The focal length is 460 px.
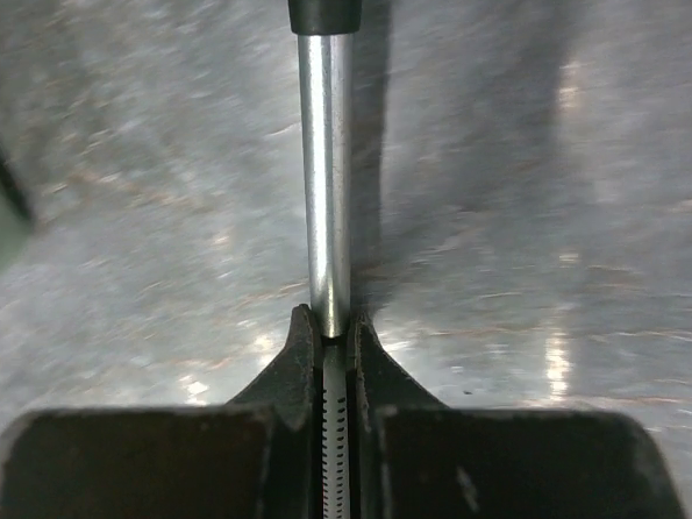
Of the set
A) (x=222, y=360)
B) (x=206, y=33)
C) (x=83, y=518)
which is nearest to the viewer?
(x=83, y=518)

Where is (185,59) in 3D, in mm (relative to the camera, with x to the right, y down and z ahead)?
(-44, -55, 124)

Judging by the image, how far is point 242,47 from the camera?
0.118 meters

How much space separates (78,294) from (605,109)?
0.202 meters

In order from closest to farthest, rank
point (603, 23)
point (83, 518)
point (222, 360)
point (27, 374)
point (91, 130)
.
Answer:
point (83, 518), point (603, 23), point (91, 130), point (222, 360), point (27, 374)

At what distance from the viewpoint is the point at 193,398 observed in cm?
21.2

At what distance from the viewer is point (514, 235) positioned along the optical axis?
126 millimetres

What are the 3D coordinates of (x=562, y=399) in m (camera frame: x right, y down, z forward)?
(0.073, 0.047, 0.152)

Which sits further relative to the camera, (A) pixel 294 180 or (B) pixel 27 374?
(B) pixel 27 374

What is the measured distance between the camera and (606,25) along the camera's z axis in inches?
3.75

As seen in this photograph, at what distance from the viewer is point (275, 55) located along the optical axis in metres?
0.117

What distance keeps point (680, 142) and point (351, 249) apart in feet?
0.286

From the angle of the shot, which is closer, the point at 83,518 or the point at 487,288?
the point at 83,518

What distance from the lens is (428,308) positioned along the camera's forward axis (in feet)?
0.482

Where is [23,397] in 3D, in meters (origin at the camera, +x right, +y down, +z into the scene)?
(-0.187, 0.080, 0.260)

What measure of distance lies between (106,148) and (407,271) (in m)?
0.105

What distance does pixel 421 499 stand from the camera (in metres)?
0.030

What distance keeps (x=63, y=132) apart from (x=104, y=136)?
0.016 meters

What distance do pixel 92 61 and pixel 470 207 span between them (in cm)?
11.7

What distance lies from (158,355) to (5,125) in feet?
0.347

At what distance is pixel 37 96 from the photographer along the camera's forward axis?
144mm

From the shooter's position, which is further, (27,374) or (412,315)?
(27,374)

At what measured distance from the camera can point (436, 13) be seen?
102 millimetres
